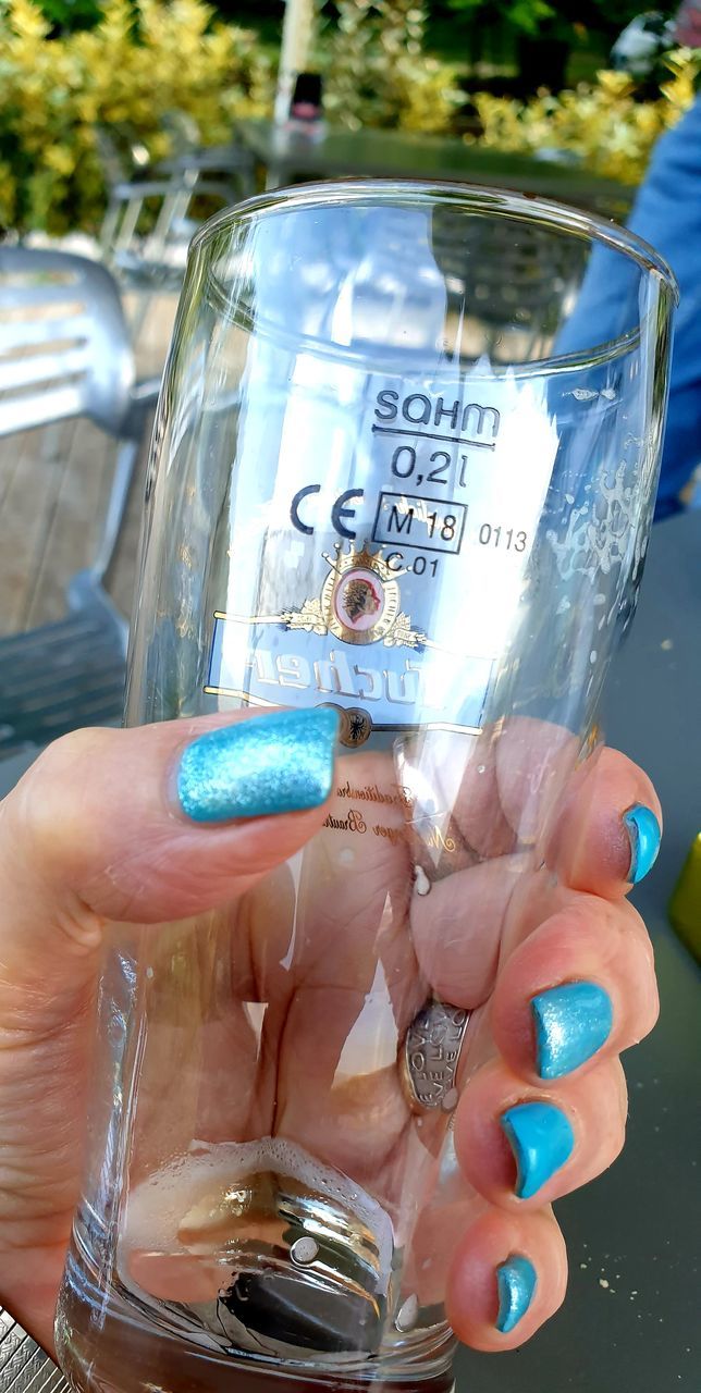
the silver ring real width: 0.8cm
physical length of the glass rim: 6.0cm
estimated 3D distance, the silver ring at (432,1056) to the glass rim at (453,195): 11.7cm
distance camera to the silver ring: 23.2cm
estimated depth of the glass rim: 22.1cm
